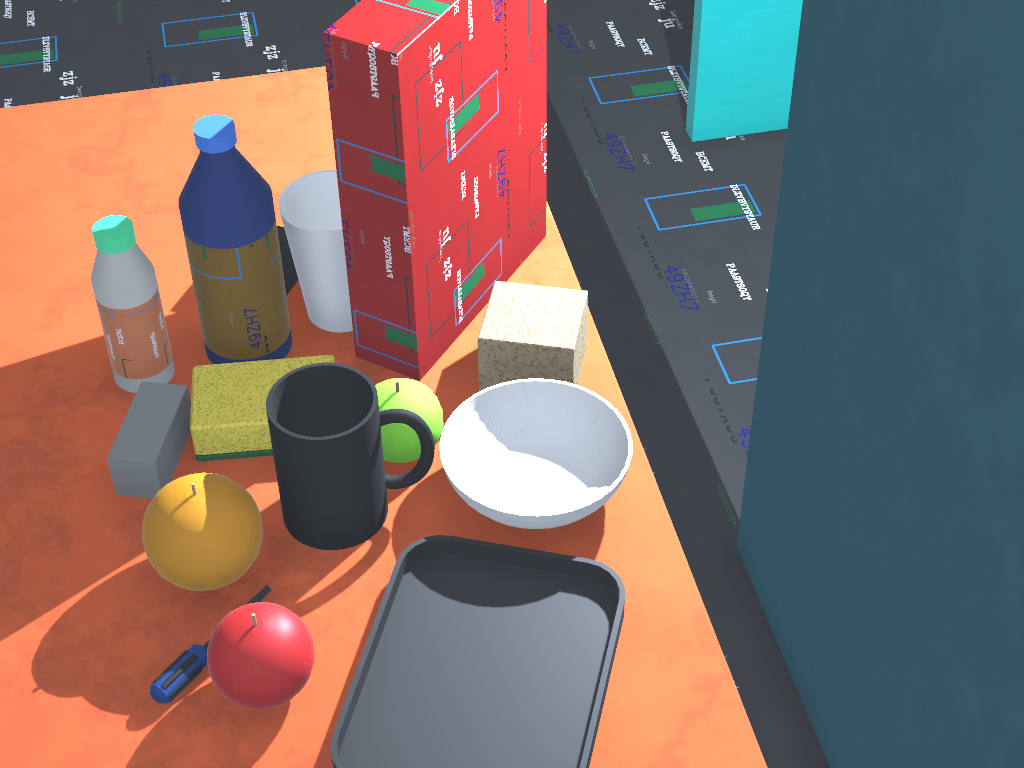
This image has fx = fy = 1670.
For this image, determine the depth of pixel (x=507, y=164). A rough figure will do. about 1.3 m
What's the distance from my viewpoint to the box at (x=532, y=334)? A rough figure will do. about 1.3 m
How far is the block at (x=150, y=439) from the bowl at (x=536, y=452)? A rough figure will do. about 0.3 m
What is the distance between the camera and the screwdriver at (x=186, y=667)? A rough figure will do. about 1.1 m
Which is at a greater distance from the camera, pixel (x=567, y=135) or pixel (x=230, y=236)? pixel (x=567, y=135)
